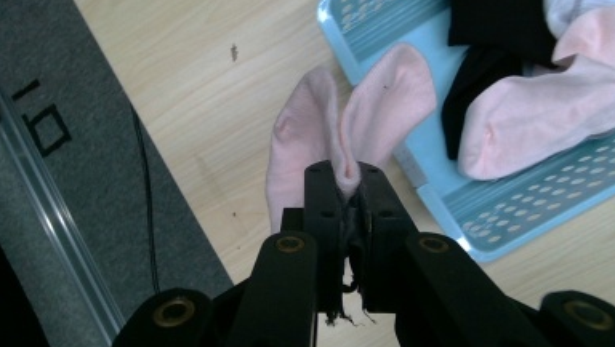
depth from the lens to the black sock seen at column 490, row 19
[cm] 27.4 centimetres
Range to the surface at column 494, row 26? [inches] 10.8 inches
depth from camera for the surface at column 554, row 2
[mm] 261 millimetres
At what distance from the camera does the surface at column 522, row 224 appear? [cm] 23.6 centimetres
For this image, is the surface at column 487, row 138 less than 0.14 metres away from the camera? no
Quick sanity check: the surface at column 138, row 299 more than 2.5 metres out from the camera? no
